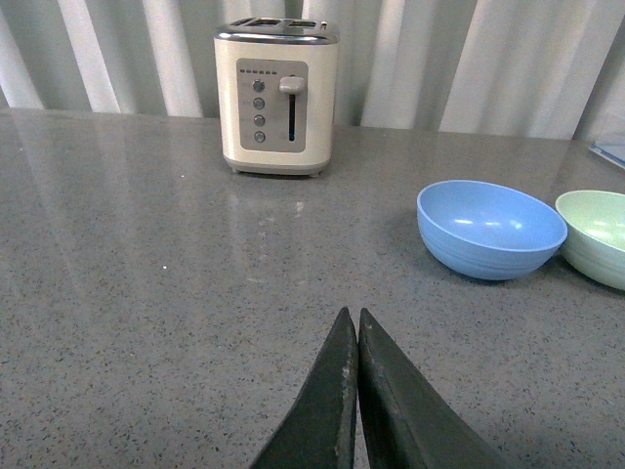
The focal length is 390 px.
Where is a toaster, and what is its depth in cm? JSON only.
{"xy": [276, 63], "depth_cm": 45.0}
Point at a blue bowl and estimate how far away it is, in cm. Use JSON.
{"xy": [486, 230], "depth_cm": 41.6}
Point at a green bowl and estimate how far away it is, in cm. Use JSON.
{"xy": [593, 214], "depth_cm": 42.2}
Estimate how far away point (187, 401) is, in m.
0.249
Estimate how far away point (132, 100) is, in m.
0.786
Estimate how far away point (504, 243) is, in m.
0.396
